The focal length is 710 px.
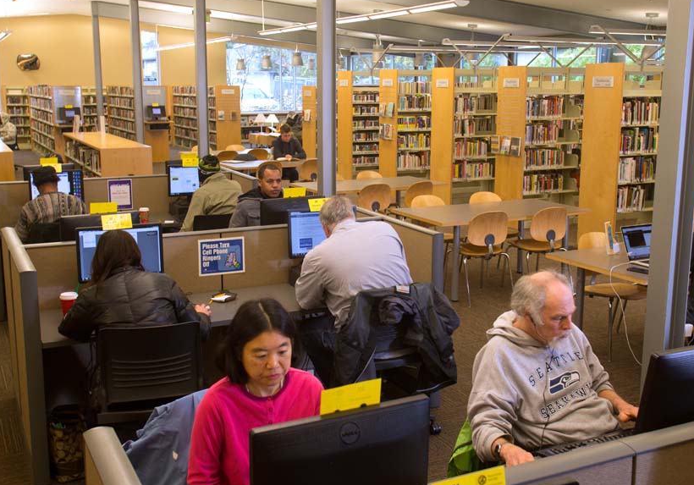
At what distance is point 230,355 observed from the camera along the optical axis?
216cm

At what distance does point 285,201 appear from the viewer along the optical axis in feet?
16.4

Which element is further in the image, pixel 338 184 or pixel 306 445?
pixel 338 184

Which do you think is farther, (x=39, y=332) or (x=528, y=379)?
(x=39, y=332)

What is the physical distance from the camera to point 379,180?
955cm

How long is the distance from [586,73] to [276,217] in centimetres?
534

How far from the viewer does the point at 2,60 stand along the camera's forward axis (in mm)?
20536

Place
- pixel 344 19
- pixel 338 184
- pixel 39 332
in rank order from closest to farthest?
pixel 39 332
pixel 338 184
pixel 344 19

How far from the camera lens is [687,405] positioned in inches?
70.6

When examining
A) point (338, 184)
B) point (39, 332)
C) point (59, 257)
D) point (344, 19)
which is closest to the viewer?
point (39, 332)

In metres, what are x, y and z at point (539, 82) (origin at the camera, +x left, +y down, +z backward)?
(-2.88, -2.39, -10.64)

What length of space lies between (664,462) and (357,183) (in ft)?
25.2

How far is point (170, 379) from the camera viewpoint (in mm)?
3342

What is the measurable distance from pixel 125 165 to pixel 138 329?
6.17 meters

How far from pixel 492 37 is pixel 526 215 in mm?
12403

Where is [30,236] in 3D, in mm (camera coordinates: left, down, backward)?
(2397, -45, -5363)

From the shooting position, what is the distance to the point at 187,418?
2.24m

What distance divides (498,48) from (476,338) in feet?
47.2

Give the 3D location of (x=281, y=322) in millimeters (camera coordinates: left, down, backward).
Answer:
(203, 249, -2202)

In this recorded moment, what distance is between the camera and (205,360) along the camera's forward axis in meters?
4.52

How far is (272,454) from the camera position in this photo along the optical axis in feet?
4.52

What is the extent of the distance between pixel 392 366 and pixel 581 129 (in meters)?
8.12

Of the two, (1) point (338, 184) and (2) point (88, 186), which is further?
(1) point (338, 184)
